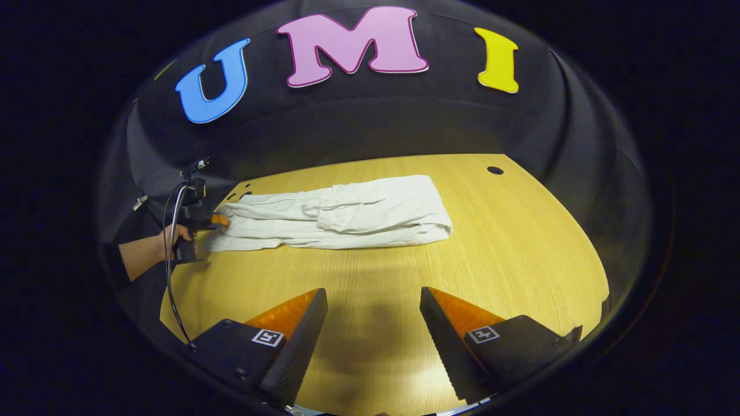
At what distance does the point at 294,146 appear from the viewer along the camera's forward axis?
0.526 meters

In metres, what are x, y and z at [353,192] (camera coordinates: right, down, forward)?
(-0.040, -0.051, 0.411)

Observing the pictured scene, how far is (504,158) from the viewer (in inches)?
21.04

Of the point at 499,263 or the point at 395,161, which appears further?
the point at 395,161

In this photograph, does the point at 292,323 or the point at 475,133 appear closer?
the point at 292,323

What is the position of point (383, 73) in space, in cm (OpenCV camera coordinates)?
(3.0, -40.6, 34.6)

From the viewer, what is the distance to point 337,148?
0.554 m

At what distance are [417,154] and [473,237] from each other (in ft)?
1.288

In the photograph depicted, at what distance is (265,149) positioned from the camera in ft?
1.690

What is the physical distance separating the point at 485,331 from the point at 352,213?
333mm

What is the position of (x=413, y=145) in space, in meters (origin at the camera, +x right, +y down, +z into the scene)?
(0.138, -0.249, 0.555)

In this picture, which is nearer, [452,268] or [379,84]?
[452,268]

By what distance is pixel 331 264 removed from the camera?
312mm

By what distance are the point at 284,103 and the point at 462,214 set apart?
56.8cm

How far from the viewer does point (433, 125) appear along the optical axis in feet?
1.601

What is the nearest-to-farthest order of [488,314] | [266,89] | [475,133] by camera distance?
[488,314] < [266,89] < [475,133]

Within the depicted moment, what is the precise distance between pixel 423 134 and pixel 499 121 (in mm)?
289

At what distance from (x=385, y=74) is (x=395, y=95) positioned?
0.247 ft

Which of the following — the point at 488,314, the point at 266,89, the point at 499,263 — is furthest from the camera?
the point at 266,89

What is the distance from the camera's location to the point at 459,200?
0.400 m

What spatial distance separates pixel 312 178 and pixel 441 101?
1.585 feet

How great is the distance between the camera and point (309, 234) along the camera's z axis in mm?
366

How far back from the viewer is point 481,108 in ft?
1.350
